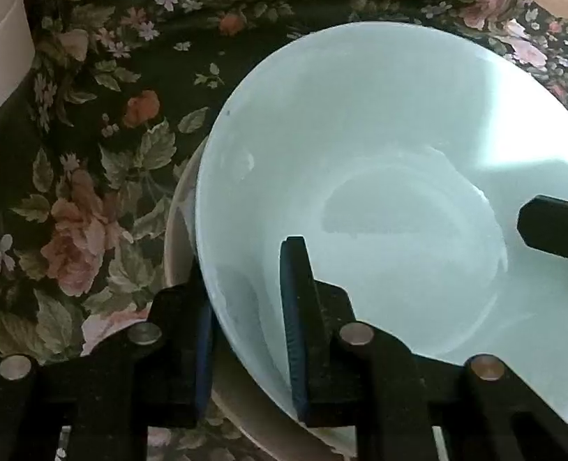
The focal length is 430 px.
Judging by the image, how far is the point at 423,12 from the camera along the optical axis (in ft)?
1.013

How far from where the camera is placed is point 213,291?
97 mm

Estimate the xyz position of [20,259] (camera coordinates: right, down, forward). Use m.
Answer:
(-0.105, 0.017, 0.150)

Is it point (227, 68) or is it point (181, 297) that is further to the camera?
point (227, 68)

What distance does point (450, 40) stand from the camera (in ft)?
0.465

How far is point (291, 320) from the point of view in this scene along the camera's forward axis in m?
0.093

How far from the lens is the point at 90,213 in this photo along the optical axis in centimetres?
18.9

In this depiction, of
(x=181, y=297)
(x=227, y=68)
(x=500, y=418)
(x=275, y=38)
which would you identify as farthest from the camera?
(x=275, y=38)

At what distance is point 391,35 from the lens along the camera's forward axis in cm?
13.9

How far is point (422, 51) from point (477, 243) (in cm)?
7.8

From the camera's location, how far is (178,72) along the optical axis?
22.5 centimetres

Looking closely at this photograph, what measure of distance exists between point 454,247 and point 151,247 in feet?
0.402

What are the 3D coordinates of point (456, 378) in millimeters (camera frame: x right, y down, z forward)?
(34, 31, 77)

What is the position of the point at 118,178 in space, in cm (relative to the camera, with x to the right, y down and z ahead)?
(-8.0, -2.3, 19.6)

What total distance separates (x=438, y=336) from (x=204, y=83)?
0.572 feet

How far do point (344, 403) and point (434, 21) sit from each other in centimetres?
32.8

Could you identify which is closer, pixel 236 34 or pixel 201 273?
pixel 201 273

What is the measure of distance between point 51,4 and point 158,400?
224 mm

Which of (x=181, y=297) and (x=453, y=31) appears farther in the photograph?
(x=453, y=31)

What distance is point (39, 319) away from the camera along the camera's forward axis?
0.534 ft

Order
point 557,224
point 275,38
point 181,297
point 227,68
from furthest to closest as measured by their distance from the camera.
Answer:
point 275,38, point 227,68, point 557,224, point 181,297

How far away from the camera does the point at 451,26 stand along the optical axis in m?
0.303

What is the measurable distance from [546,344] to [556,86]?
273 mm
